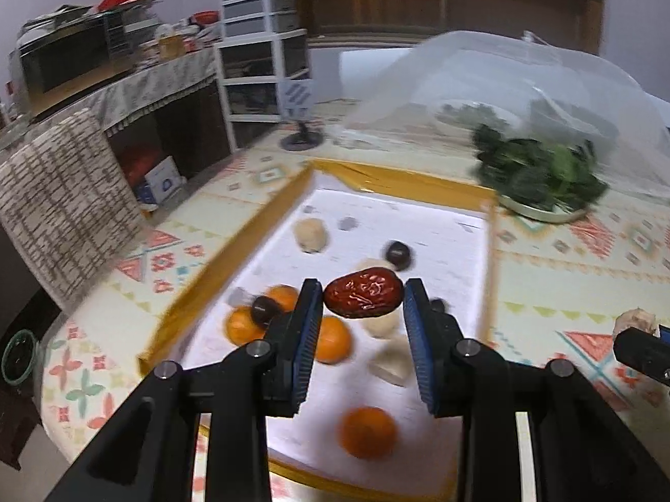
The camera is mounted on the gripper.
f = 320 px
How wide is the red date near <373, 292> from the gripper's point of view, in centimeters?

2

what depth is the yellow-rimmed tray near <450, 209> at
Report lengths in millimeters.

361

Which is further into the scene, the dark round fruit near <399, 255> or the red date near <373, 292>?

dark round fruit

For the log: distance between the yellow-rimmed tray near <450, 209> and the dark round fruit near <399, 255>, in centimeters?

11

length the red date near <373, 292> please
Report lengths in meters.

0.03

